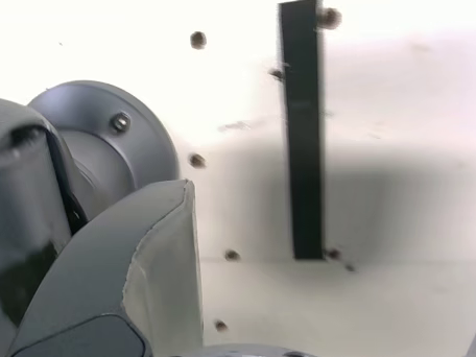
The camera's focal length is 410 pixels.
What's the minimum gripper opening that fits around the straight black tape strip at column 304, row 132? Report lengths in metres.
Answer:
0.019 metres
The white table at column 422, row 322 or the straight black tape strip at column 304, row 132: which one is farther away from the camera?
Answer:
the white table
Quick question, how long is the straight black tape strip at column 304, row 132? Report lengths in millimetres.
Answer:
148 millimetres
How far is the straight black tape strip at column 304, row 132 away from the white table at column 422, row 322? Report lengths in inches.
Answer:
6.1 inches
